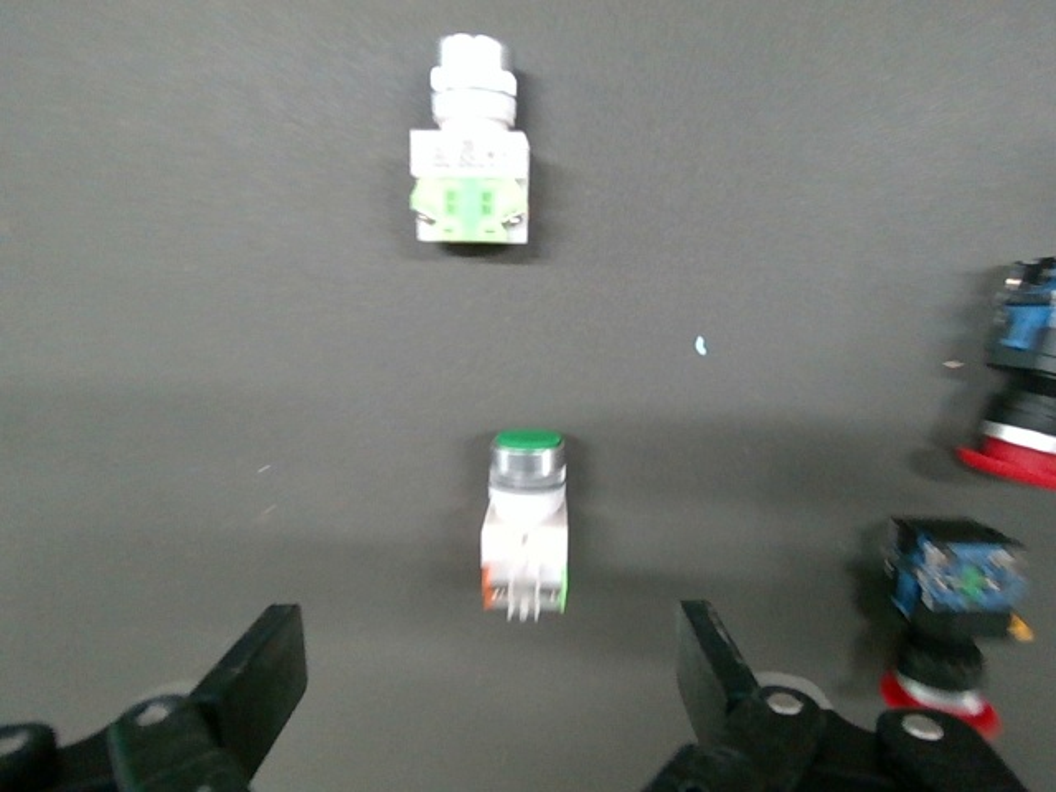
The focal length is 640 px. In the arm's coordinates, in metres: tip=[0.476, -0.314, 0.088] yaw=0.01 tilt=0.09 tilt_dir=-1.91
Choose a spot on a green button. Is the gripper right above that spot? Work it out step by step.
Green button: at (515, 438)
Where the gripper would land: (508, 551)
Gap right in the image ≈ 0.002 m
Gap up in the image ≈ 0.036 m
Image right, in the arm's axes = (cos(yaw), sin(yaw)) = (cos(0.01), sin(0.01)) = (1.000, 0.010)
Image up, in the arm's axes = (-sin(yaw), cos(yaw)) = (-0.010, 1.000)
Move = gap right × image right + gap up × image up = 0.002 × (1.000, 0.010) + 0.036 × (-0.010, 1.000) = (0.002, 0.036) m
New position = tip + move = (0.476, -0.314) + (0.002, 0.036) = (0.478, -0.278) m
Length of the move = √(0.002² + 0.036²) = 0.036 m
Lined up (within 0.02 m)? 0.036 ≥ 0.02, so no
